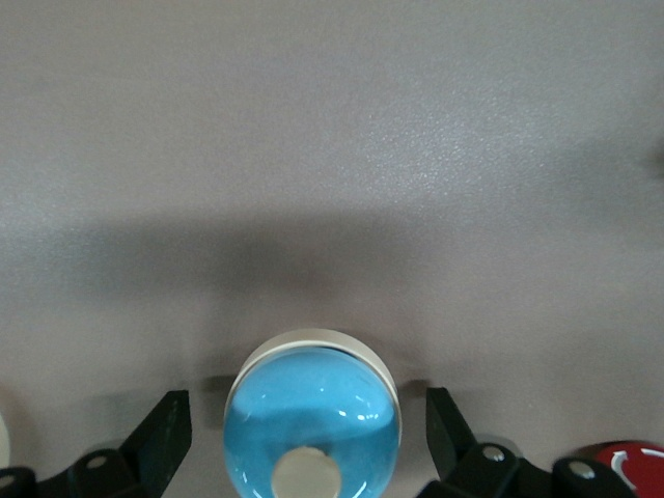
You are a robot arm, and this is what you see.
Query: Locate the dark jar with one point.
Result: Not in the image.
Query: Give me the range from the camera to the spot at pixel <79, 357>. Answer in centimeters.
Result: 15.1
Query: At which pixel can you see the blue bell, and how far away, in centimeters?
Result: <310, 420>, 11.9 centimetres
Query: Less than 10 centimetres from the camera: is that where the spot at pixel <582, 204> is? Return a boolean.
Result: False
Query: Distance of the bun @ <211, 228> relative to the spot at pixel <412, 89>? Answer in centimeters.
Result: Bun not visible.
